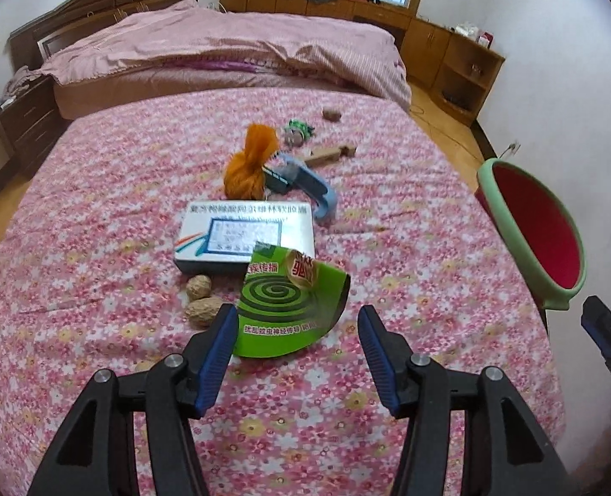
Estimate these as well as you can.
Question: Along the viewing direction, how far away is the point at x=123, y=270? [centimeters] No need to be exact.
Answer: 16 centimeters

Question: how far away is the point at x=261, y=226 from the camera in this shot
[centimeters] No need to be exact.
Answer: 16 centimeters

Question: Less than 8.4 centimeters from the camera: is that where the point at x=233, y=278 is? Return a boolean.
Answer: False

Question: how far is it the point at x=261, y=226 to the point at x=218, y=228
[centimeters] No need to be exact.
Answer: 3 centimeters

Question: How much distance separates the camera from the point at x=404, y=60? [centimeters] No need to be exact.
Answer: 212 centimeters

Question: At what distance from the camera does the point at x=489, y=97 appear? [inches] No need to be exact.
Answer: 60 inches

